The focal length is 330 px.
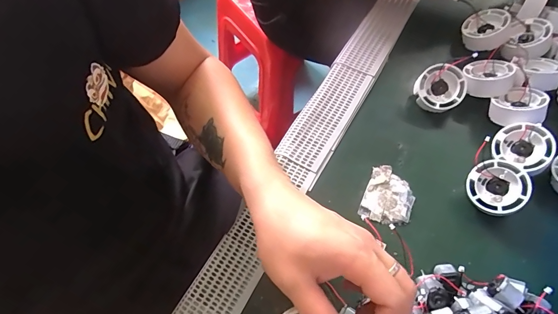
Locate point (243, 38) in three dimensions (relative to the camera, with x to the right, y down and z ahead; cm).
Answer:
(-9.8, -32.3, 91.2)

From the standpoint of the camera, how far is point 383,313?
0.218m

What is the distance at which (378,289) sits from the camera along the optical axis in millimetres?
215

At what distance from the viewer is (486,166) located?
13.52 inches

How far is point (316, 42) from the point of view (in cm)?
68.5

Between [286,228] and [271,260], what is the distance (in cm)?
2.4

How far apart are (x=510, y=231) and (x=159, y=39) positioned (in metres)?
0.402

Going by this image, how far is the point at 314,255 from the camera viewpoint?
0.224 meters

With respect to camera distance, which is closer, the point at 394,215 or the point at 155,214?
the point at 394,215

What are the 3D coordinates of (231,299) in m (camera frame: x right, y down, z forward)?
(-0.048, 0.141, 0.332)

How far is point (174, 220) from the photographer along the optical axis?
44.8 cm

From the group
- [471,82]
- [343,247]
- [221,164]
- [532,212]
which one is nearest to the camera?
[343,247]

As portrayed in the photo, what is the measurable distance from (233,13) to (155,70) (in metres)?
0.607

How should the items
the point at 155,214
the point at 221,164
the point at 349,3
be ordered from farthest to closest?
the point at 349,3, the point at 155,214, the point at 221,164

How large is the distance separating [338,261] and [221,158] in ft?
0.514

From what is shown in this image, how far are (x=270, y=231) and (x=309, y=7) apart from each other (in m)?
0.546

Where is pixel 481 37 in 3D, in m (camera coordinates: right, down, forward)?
(0.266, -0.157, 0.439)

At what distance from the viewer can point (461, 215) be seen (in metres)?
0.362

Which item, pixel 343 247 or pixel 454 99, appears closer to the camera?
pixel 343 247

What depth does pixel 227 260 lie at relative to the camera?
13.79 inches

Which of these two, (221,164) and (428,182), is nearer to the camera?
(221,164)

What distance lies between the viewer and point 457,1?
0.456 meters

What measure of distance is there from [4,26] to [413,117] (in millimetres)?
439
